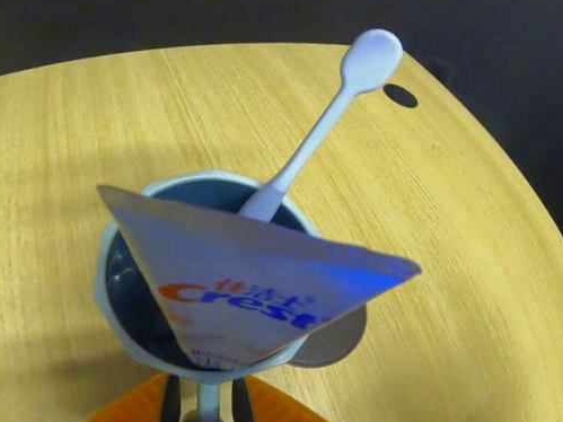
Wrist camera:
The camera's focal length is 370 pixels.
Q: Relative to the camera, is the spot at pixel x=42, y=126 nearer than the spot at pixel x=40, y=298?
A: No.
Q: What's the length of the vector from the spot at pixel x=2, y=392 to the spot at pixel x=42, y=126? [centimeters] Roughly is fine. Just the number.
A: 28
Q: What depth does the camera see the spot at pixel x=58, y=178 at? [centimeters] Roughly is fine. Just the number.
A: 26
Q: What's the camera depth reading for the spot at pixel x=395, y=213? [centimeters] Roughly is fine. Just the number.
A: 34
